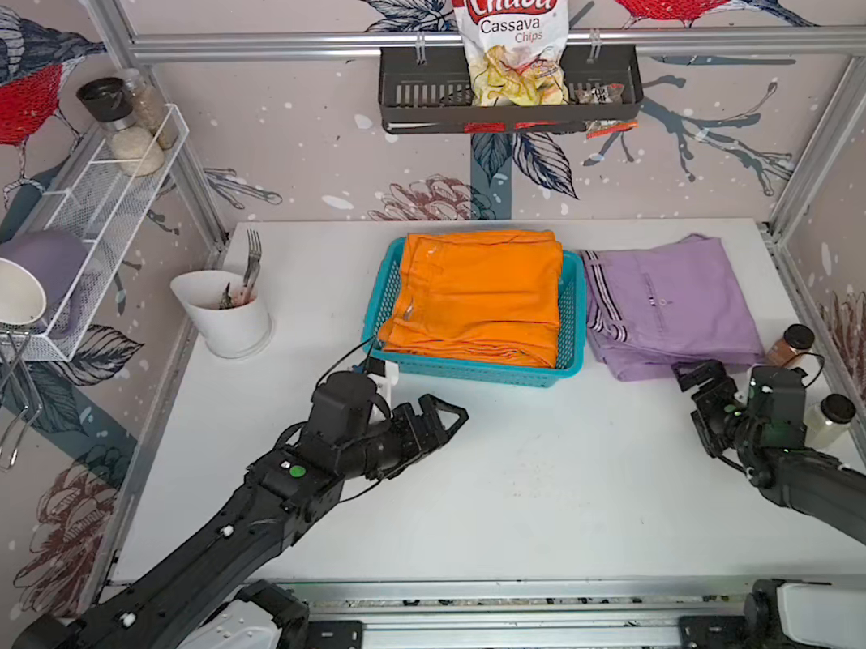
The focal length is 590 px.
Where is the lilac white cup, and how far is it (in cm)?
(21, 283), 61.9 cm
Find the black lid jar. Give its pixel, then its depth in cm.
(112, 110), 79.5 cm
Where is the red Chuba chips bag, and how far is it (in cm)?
(517, 44), 85.1 cm
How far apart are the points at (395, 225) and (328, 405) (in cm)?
67.8
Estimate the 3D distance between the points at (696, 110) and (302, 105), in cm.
73.1
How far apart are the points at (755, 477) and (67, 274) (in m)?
0.832
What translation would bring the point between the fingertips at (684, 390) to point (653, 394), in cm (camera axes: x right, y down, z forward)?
-2.7, 2.2, 7.0
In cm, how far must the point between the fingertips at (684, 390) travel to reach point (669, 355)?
10.7
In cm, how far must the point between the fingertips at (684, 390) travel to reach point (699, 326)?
16.1
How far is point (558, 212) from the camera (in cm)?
126.1
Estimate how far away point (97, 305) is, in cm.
71.4
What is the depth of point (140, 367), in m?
1.013
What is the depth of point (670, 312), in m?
1.065
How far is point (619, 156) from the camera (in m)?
1.182
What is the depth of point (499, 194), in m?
1.235
